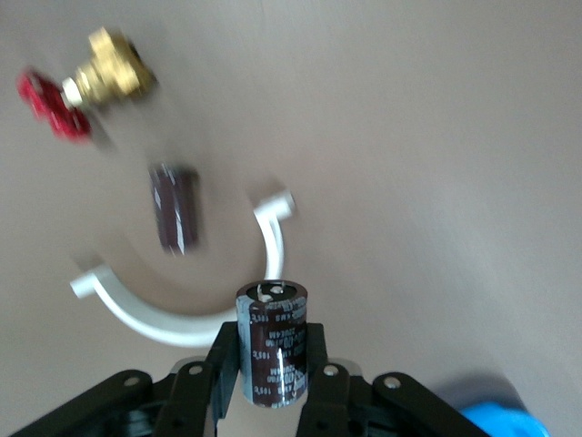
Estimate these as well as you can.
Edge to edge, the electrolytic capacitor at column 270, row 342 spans 2.8 cm.
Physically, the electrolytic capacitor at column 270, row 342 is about 5.2 cm in length.
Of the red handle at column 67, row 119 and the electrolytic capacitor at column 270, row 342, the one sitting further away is the red handle.
